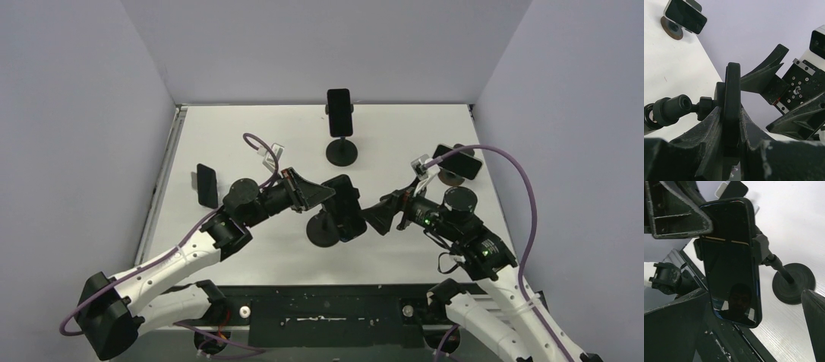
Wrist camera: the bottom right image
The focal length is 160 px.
Looking at the gripper, is the phone at [730, 260] off to its left or its right?
Options: right | left
left

How far does the camera sit from the phone at [730, 260]?
Options: 0.046 m | 0.092 m | 0.367 m | 0.184 m
0.184 m

